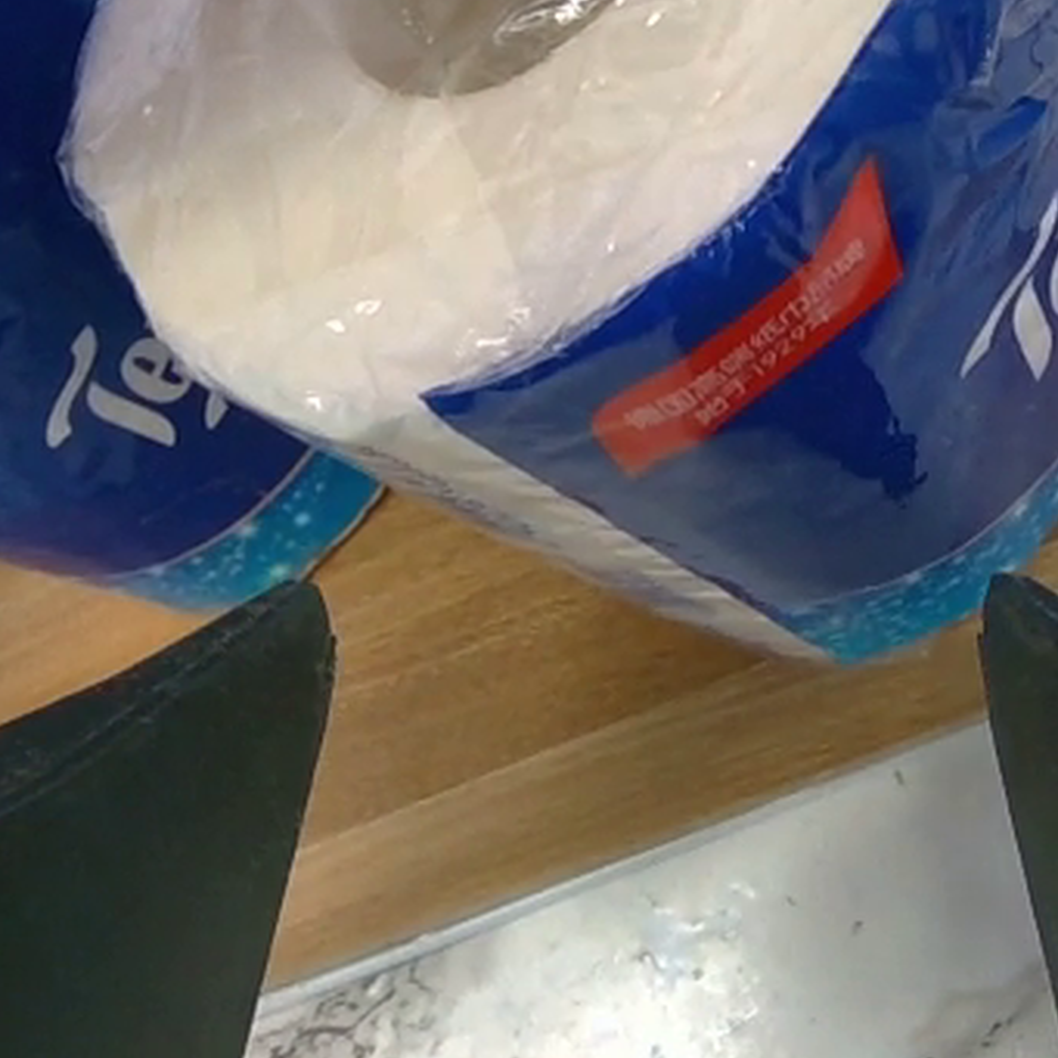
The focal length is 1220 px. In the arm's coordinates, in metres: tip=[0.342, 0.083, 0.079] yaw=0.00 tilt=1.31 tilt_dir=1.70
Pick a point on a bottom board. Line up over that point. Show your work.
Bottom board: pixel (529, 733)
Where the gripper would land: (650, 614)
Error right in the image: about -0.050 m
Error up in the image: about -0.002 m
Image right, in the arm's axes = (cos(yaw), sin(yaw)) = (cos(0.00), sin(0.00)) = (1.000, 0.000)
Image up, in the arm's axes = (-sin(yaw), cos(yaw)) = (0.000, 1.000)
Move = error right * image right + error up * image up = -0.050 * (1.000, 0.000) + (-0.002) * (0.000, 1.000) = (-0.050, -0.002) m
New position = tip + move = (0.342, 0.083) + (-0.050, -0.002) = (0.292, 0.081) m
Distance to move = sqrt((-0.050)^2 + (-0.002)^2) = 0.050 m
Lined up before the move (within 0.02 m)? 0.050 >= 0.02, so no
